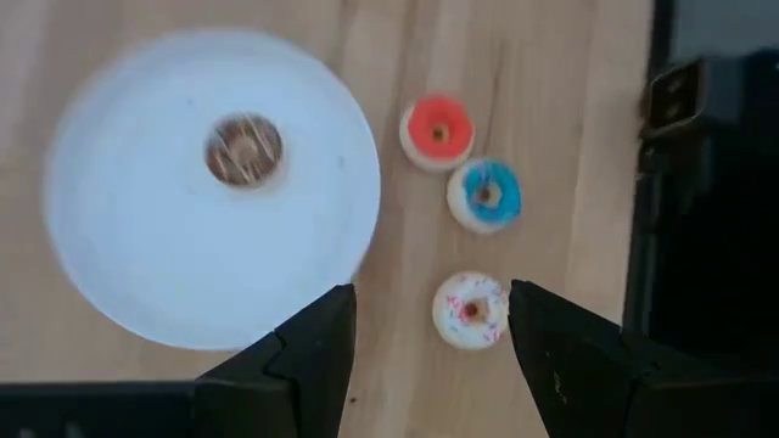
- If the image were flipped horizontally, which would be further left, the tiny brown donut at 245,139 or the tiny white sprinkled donut at 471,297?
A: the tiny brown donut
B: the tiny white sprinkled donut
- B: the tiny white sprinkled donut
- If a line-scan sensor read this frame column by column starting from the right edge, which would it capture first, the tiny white sprinkled donut at 471,297 or the tiny brown donut at 245,139?
A: the tiny brown donut
B: the tiny white sprinkled donut
- B: the tiny white sprinkled donut
- If a marble started at the white plate at 199,259 and rolled straight toward the left edge of the photo, would it cross the photo's centre line?
A: no
B: yes
- A: no
- Turn the image a quarter turn counterclockwise. Which of the tiny brown donut at 245,139 or the tiny white sprinkled donut at 471,297 would then be further left?
A: the tiny brown donut
B: the tiny white sprinkled donut
- A: the tiny brown donut
